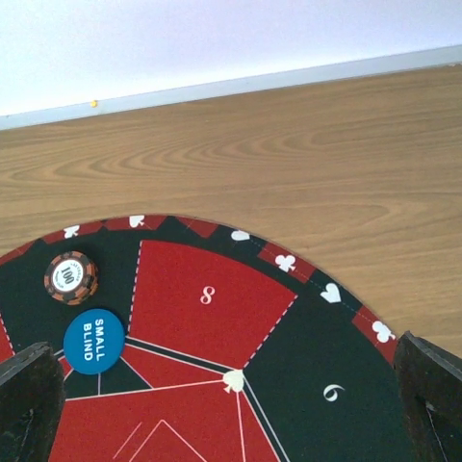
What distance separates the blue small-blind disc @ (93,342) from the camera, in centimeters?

28.5

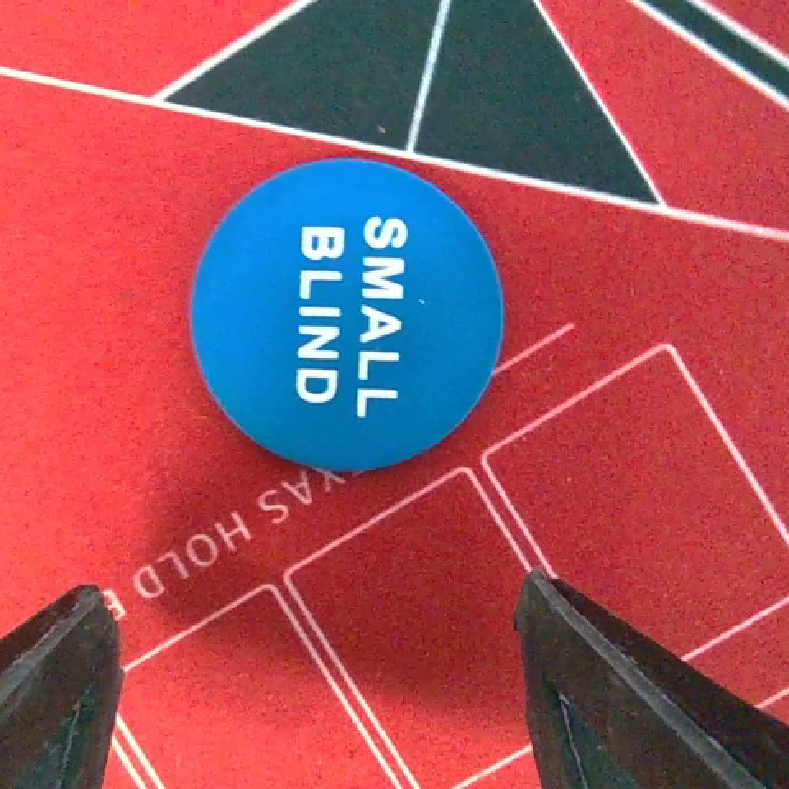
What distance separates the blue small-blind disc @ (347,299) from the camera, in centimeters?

9.9

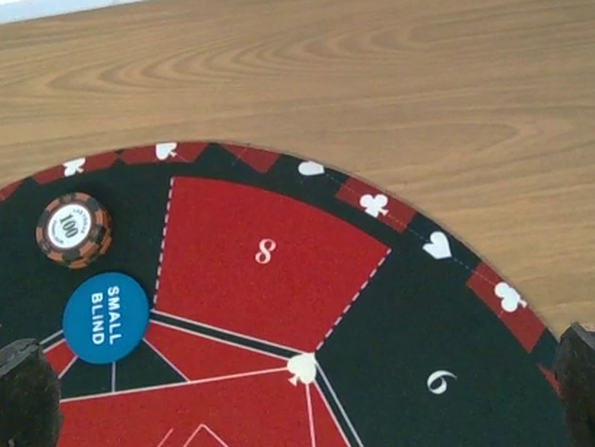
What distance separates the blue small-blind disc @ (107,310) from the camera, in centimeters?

30.6

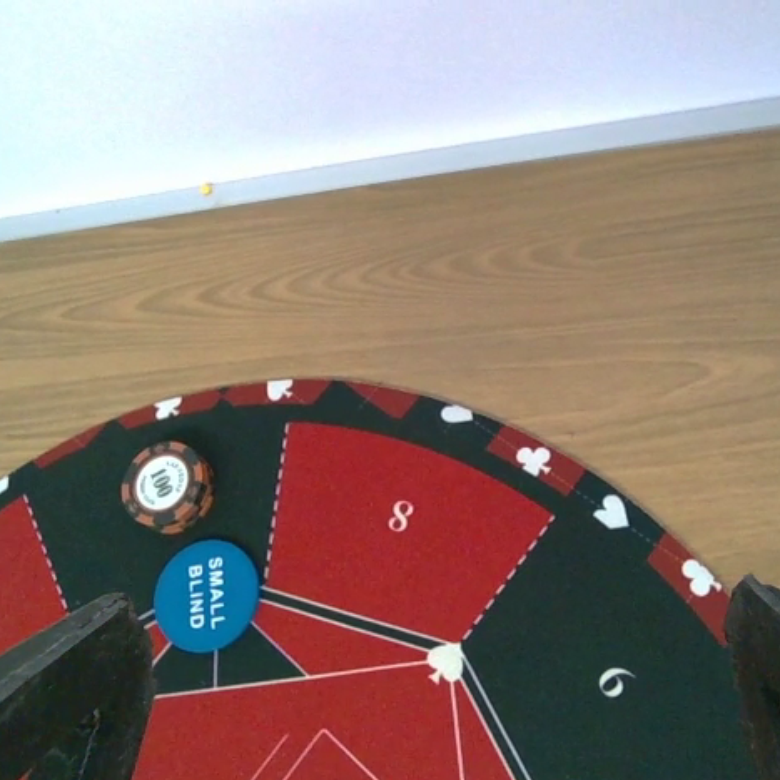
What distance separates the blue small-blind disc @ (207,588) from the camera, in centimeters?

29.0

